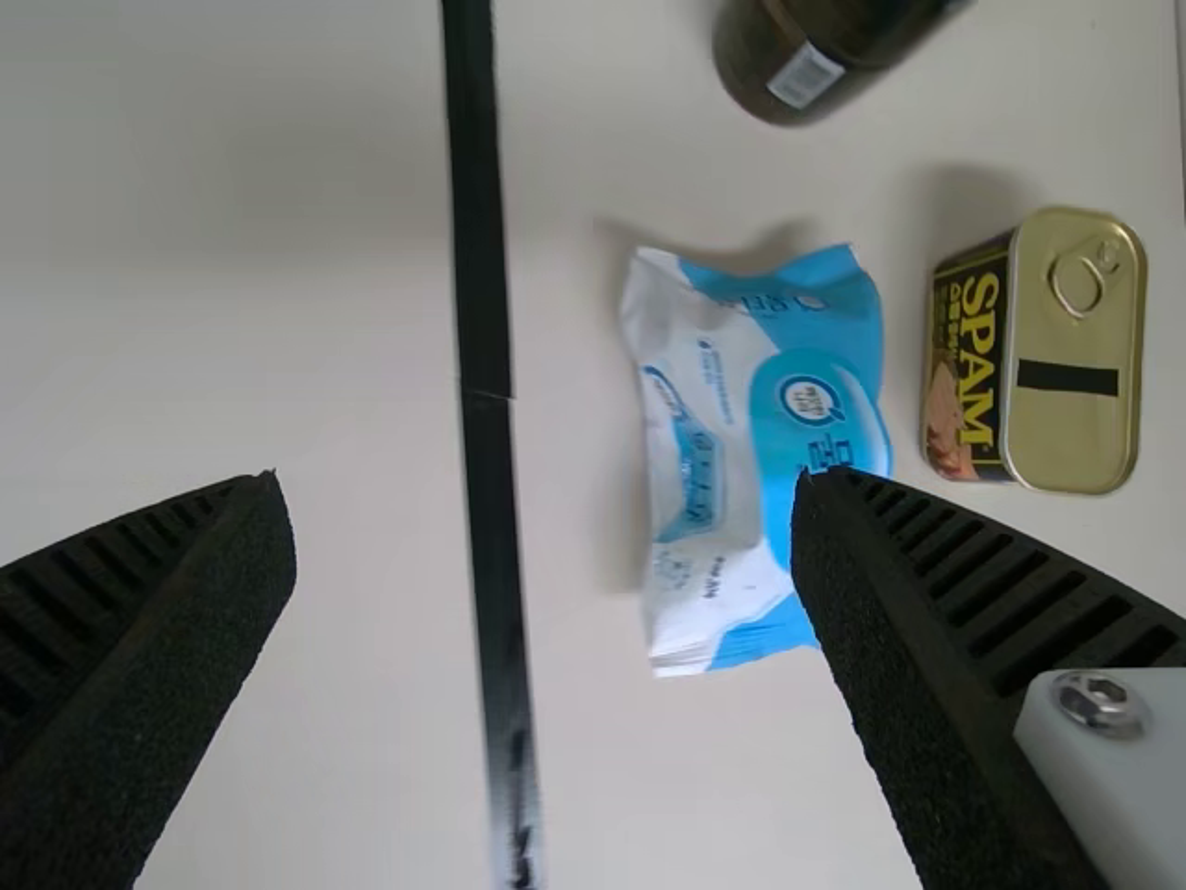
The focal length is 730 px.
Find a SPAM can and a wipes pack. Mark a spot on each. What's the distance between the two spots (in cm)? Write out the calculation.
SPAM can: at (1073, 355), depth: about 25.8 cm
Wipes pack: at (749, 457), depth: about 22.4 cm
Offset in the image plane: about 12.9 cm
Depth offset = 25.8 - 22.4 = 3.4 cm
Distance = sqrt(offset in the image plane^2 + depth offset^2) = sqrt(12.9^2 + 3.4^2) = 13.3 cm
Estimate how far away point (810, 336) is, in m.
0.237
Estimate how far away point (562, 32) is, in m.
0.273
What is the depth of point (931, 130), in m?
0.302
